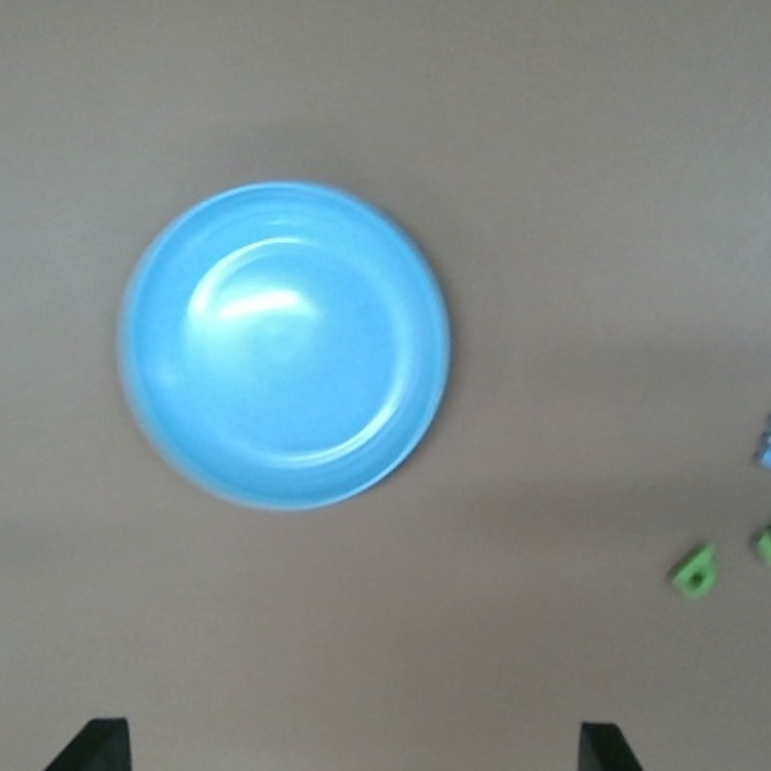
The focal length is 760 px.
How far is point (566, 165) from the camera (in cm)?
46.4
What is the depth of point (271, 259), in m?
0.471
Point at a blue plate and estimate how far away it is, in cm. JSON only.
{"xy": [284, 323], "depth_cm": 48.0}
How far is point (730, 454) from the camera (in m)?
0.503
